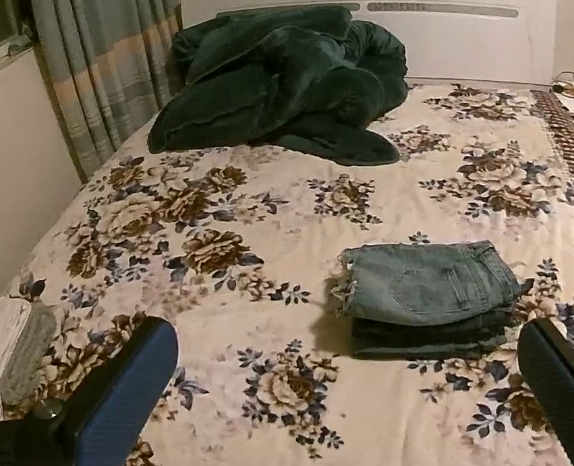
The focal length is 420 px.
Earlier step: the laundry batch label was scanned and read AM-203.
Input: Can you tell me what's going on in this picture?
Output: A gripper reaches over a bed with a floral cover, where a small stack of folded clothes sits in front of a crumpled dark green blanket.
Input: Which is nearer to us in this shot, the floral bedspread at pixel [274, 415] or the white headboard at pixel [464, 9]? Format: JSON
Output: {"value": "floral bedspread"}
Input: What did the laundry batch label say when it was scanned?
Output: AM-203
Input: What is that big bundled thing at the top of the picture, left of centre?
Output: It is a bunched-up dark green blanket.
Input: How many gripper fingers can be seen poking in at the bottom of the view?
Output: Two
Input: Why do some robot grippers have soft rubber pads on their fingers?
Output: Soft rubber pads add grip and help keep delicate items from being damaged.
